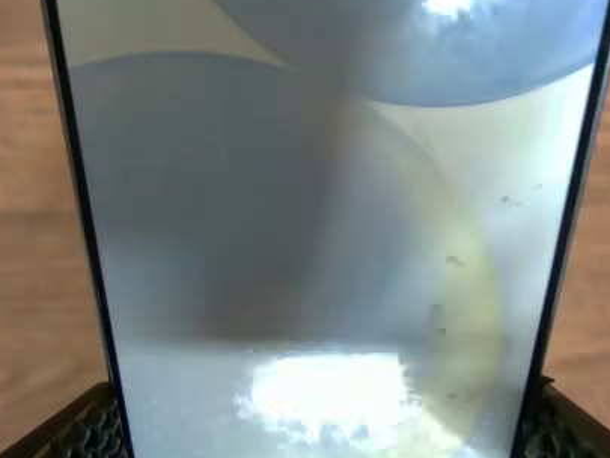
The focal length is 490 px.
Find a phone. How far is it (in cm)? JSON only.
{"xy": [333, 116], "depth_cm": 7.3}
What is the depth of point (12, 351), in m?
0.266
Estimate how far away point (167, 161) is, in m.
0.076
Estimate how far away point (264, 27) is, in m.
0.069
